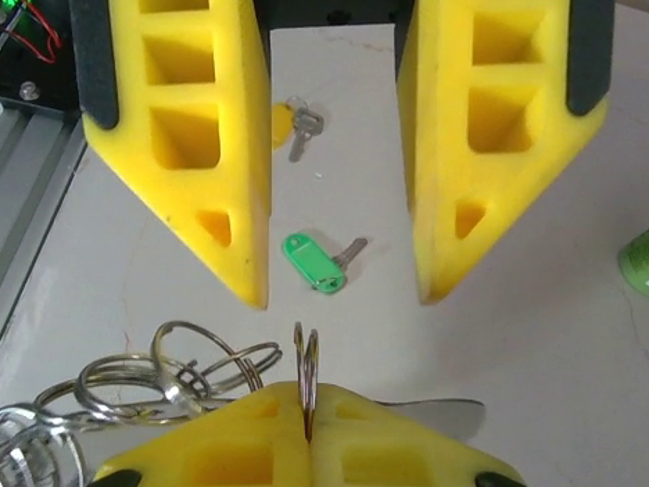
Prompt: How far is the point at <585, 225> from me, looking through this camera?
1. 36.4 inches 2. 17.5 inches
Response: 2.

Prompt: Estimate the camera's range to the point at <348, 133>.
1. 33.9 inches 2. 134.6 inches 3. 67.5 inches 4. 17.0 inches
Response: 4.

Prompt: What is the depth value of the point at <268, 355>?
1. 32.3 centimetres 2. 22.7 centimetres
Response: 1.

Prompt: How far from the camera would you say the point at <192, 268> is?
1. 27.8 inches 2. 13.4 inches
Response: 2.

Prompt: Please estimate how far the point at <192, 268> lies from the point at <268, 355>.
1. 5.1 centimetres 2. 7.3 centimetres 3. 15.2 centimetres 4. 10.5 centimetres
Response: 2.

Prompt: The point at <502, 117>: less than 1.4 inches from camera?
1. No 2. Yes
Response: 1.

